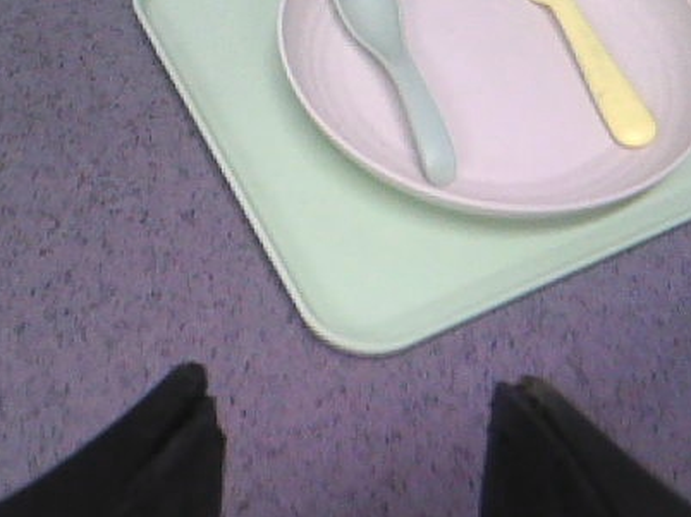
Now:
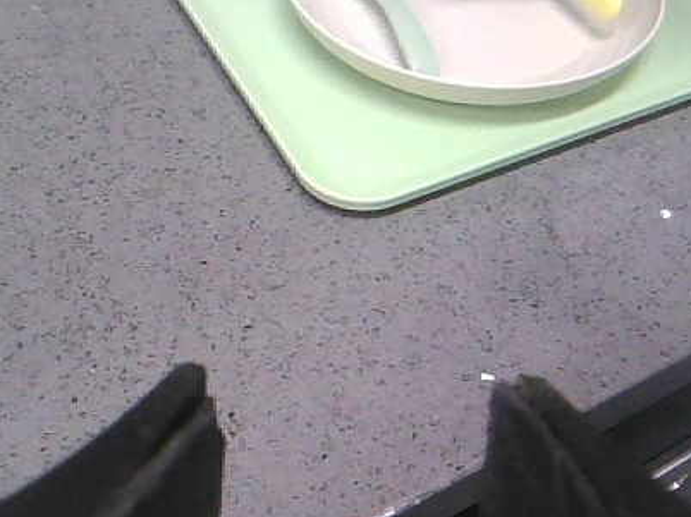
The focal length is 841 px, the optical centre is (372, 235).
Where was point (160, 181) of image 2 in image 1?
[144, 310]
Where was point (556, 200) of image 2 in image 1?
[586, 330]
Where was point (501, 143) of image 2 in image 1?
[526, 259]
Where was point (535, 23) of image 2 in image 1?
[566, 88]
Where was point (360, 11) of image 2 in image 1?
[369, 75]
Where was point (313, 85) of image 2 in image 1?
[316, 176]
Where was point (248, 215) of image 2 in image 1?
[243, 355]
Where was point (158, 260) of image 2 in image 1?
hidden
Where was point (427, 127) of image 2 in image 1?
[443, 235]
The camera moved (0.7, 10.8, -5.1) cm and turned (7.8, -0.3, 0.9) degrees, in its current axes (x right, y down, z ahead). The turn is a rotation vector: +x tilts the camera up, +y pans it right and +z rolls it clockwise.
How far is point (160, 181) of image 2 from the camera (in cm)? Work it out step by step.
Match in image 1: (144, 310)
Lens distortion: small
Without the rotation = (144, 310) rotated by (-7.8, 0.3, -0.9) degrees = (146, 431)
Shift in y = 431 - 181 = 250 px
Pixels from centre = 431 - 235 = 196 px
Depth = (focal length * move down - pixels from centre * move ahead) / shift = (841 * 10.8 - 196 * (-5.1)) / 250 = (9082.8 - (-999.6)) / 250 = 10082.4 / 250 = 40.3 cm
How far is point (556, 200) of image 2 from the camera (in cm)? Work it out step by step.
Match in image 1: (586, 330)
Lens distortion: small
Without the rotation = (586, 330) rotated by (-7.8, 0.3, -0.9) degrees = (599, 445)
Shift in y = 445 - 200 = 245 px
Pixels from centre = 445 - 235 = 210 px
Depth = (focal length * move down - pixels from centre * move ahead) / shift = (841 * 10.8 - 210 * (-5.1)) / 245 = (9082.8 - (-1071)) / 245 = 10153.8 / 245 = 41.4 cm
